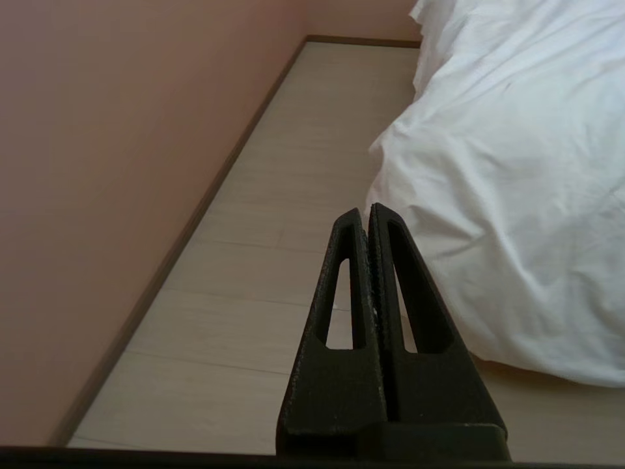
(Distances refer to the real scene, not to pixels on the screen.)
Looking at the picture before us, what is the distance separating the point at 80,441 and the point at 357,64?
221.6cm

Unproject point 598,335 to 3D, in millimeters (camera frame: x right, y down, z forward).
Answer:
(454, 161, 652)

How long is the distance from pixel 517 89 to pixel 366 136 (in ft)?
3.72

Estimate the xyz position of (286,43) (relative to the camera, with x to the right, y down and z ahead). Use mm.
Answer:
(-128, -972, 2193)

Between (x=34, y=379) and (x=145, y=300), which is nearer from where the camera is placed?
(x=34, y=379)

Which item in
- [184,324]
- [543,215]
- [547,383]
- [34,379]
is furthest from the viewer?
[184,324]

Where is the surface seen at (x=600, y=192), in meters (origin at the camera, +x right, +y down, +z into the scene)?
(0.401, -0.059, 0.575)

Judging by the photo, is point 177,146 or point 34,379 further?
point 177,146

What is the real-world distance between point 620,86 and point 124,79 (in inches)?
34.90

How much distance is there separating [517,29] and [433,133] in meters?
0.38

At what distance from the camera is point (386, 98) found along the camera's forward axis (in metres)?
2.04

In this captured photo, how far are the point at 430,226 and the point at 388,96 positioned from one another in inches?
62.96

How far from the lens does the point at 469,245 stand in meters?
0.61

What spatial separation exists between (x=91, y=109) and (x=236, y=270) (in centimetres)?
52.8

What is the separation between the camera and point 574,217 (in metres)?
0.58

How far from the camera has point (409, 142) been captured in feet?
2.00

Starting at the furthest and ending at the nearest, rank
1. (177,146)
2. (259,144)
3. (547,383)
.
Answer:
(259,144) → (177,146) → (547,383)

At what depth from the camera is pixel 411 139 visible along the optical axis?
61.2cm

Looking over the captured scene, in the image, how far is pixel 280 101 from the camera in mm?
2038

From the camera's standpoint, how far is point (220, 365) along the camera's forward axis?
93.6 centimetres

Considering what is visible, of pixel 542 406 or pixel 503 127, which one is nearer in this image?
pixel 503 127

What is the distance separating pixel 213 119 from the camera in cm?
136.7

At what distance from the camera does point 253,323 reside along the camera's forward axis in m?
1.02
